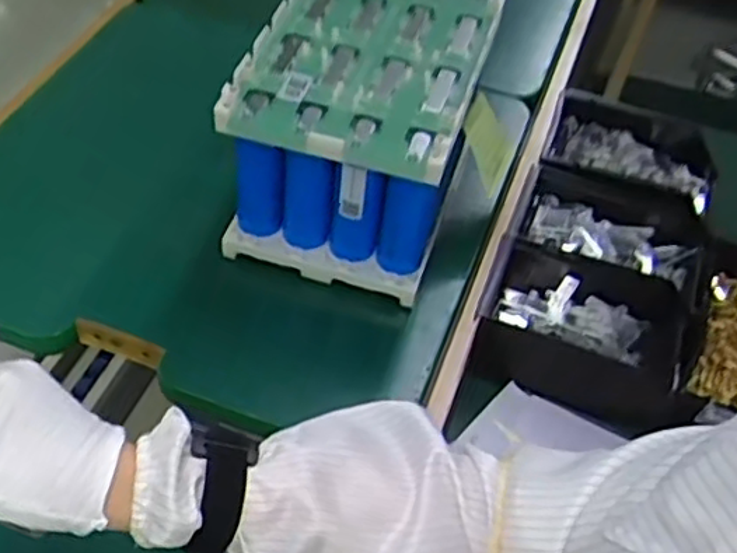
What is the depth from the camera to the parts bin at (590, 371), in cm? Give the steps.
Edges: (481, 319), (704, 406)
Actual size across the view ≈ 20.0 cm
Size in the image = √((704 - 481)² + (406 - 319)²) = 239 px
Focal length ≈ 810 px
Distance = focal length · actual size / size in the image = 810 · 20.0 / 239 = 67.8 cm
